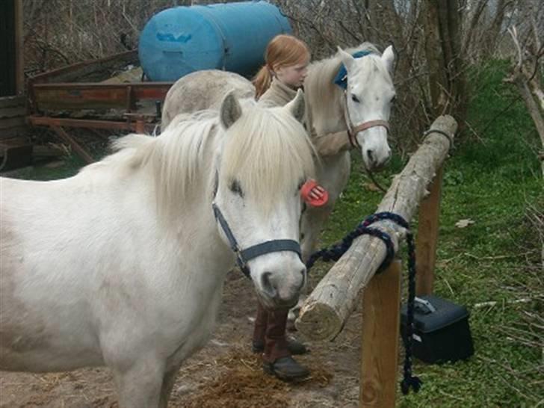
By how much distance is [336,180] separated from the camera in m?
4.79

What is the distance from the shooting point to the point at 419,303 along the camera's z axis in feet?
14.0

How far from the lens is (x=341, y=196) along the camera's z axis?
24.7 ft

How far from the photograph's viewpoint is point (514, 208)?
21.5 feet

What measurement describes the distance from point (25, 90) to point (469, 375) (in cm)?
672

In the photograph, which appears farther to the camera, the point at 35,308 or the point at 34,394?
the point at 34,394

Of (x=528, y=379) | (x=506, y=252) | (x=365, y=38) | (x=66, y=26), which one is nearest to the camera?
(x=528, y=379)

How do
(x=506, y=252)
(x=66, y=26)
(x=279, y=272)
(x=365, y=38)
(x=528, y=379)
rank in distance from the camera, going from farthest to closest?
(x=66, y=26) → (x=365, y=38) → (x=506, y=252) → (x=528, y=379) → (x=279, y=272)

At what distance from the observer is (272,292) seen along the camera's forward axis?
93.8 inches

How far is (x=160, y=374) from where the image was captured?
2.80 metres

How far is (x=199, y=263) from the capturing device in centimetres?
280

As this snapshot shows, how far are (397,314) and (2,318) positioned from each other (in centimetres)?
137

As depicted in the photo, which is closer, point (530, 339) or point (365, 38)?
point (530, 339)

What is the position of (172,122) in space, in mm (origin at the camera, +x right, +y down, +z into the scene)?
(-375, -307, 2957)

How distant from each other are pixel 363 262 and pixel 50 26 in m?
9.78

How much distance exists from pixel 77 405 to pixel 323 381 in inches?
50.0

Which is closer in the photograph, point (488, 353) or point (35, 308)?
point (35, 308)

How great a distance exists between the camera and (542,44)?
5324mm

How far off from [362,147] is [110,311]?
7.34 ft

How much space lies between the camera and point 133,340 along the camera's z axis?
108 inches

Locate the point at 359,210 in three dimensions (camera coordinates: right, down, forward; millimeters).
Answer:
(797, 58, 7090)

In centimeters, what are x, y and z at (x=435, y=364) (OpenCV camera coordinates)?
(86, 84, 411)

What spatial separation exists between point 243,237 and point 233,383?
1.81m
